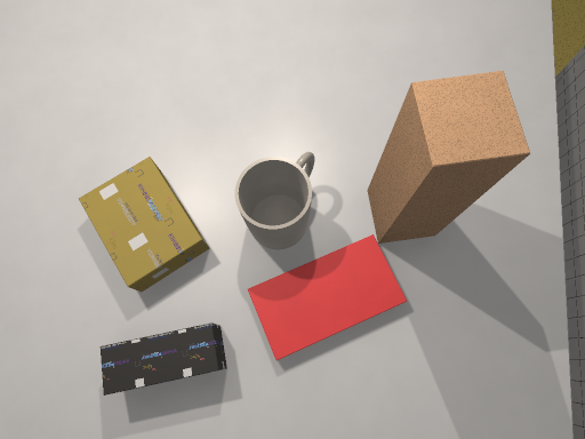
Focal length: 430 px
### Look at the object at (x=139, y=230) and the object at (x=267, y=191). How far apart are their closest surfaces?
5.5 centimetres.

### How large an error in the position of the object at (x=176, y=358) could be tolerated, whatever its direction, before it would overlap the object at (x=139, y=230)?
6.1 centimetres.

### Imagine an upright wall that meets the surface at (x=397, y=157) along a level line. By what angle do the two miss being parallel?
0°.

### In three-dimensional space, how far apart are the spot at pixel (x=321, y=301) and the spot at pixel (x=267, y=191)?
15.7 centimetres.

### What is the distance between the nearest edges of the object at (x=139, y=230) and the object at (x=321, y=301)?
7.7 centimetres.

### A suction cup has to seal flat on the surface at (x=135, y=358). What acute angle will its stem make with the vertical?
0°.

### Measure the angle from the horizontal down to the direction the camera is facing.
73°.

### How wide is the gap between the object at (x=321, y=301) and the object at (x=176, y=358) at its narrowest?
4.8 centimetres.

